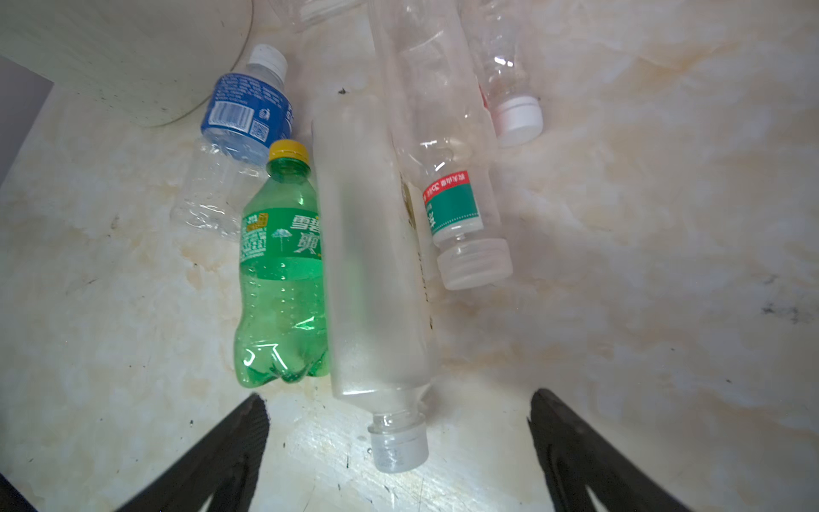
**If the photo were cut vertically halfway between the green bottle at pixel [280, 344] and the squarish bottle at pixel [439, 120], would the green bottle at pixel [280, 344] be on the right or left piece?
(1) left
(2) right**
1

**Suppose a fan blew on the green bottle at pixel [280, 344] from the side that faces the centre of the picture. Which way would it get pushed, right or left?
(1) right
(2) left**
2

